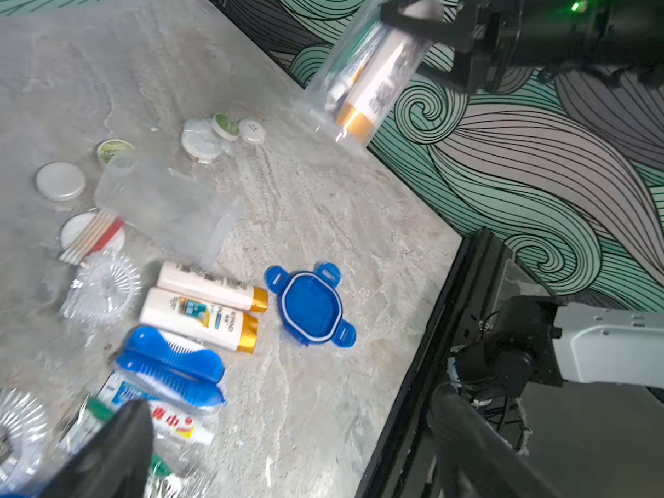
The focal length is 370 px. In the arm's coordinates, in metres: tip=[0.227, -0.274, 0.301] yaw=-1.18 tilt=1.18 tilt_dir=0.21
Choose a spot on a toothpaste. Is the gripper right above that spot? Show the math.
Toothpaste: at (172, 426)
Where the gripper would land: (154, 484)
Offset right in the picture: about 0.005 m
Offset up in the picture: about 0.039 m
Picture right, in the arm's axes = (cos(yaw), sin(yaw)) = (cos(-1.18), sin(-1.18)) = (0.381, -0.925)
Picture up, in the arm's axes = (-sin(yaw), cos(yaw)) = (0.925, 0.381)
Move = offset right * picture right + offset up * picture up = 0.005 * (0.381, -0.925) + 0.039 * (0.925, 0.381) = (0.038, 0.010) m
New position = tip + move = (0.227, -0.274) + (0.038, 0.010) = (0.265, -0.264) m
Distance to move = sqrt(0.038^2 + 0.010^2) = 0.039 m
Lined up (within 0.02 m)? 0.039 >= 0.02, so no
